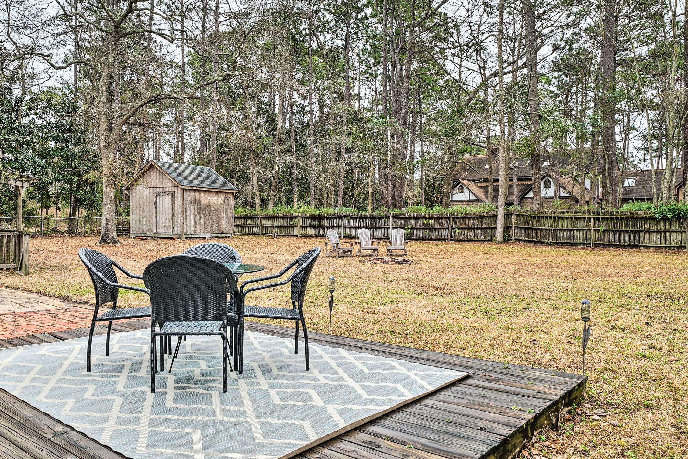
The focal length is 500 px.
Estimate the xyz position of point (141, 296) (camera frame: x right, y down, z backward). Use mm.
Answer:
(-3033, 996, -7264)

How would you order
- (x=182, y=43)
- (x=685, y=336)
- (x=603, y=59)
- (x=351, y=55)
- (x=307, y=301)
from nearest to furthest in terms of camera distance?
(x=685, y=336)
(x=307, y=301)
(x=182, y=43)
(x=603, y=59)
(x=351, y=55)

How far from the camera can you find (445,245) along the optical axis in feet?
58.1

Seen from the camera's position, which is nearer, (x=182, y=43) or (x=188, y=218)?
(x=182, y=43)

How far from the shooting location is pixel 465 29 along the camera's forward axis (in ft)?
70.2

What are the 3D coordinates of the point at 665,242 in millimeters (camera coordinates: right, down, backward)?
(8949, 313, -15371)

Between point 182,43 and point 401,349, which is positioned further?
point 182,43

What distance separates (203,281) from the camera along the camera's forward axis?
319cm

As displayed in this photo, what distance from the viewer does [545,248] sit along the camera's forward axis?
16.2 m

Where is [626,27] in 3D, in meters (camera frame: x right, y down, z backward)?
(8.85, -6.43, -16.70)

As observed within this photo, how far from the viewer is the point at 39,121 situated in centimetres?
1967

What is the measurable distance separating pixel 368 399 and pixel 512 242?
51.5 feet

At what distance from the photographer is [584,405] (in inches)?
146

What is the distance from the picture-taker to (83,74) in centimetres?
1943

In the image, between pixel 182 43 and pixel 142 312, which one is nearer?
pixel 142 312

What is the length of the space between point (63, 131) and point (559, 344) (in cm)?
2090

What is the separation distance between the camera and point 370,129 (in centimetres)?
2473

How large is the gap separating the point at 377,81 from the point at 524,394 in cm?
2569

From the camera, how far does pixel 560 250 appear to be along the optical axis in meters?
15.8

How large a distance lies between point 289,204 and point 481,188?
1766 centimetres

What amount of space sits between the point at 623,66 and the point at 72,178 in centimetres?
2331

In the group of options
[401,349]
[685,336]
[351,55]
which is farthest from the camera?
[351,55]

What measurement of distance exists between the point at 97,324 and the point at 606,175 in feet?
76.1
